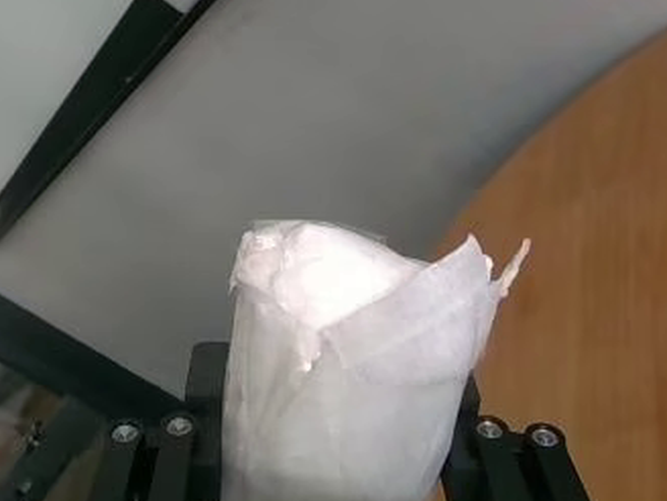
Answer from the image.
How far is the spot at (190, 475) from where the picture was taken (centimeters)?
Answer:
From the lens, the spot at (190, 475) is about 13.5 centimeters away.
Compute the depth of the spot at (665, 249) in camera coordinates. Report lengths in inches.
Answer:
Relative to the camera, the spot at (665, 249) sits at a depth of 17.3 inches.
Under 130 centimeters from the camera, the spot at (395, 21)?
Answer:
Yes.
